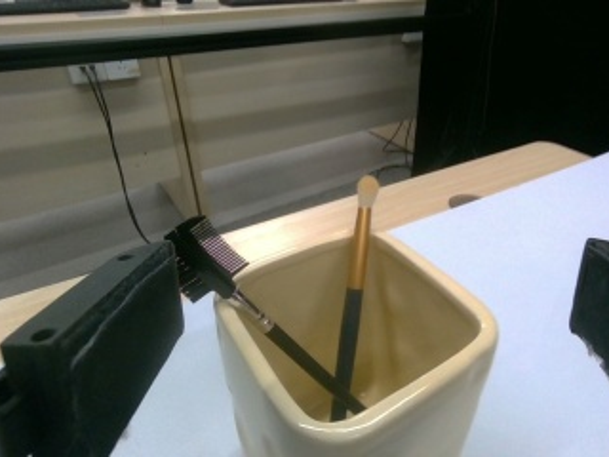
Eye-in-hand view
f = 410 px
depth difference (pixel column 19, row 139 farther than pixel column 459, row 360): 101cm.
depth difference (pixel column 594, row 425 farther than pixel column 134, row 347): 14cm.
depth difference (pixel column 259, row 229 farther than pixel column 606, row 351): 36cm.
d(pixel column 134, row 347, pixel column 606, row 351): 8cm.
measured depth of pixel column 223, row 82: 136cm.
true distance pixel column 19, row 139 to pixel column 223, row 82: 59cm.
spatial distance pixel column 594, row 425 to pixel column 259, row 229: 31cm.
